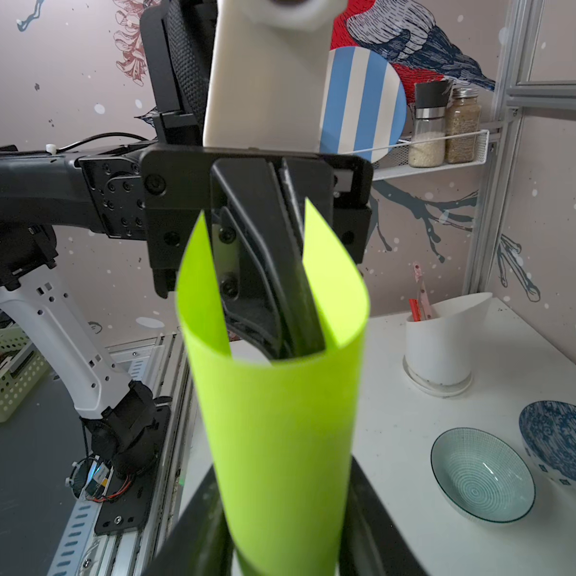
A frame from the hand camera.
Q1. Can I get the width of the translucent teal bowl at pixel (483, 476)? Round it. Write numbers in words.
A1. eleven centimetres

Q2. How long is the white cup at pixel (441, 341) from one end to the other? Round it. Write numbers in words.
A2. sixteen centimetres

Q3. Range to the white cup at pixel (441, 341)? Round it. Write numbers in words.
A3. fifty-one centimetres

Q4. From where this photo was taken, how far away is the translucent teal bowl at pixel (483, 476)? Round it. Write numbers in words.
A4. forty-three centimetres

